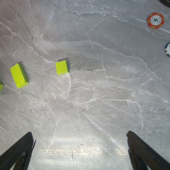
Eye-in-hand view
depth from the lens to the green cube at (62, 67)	252 mm
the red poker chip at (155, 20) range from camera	256 mm
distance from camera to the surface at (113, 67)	256 mm
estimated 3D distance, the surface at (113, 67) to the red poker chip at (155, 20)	159 mm
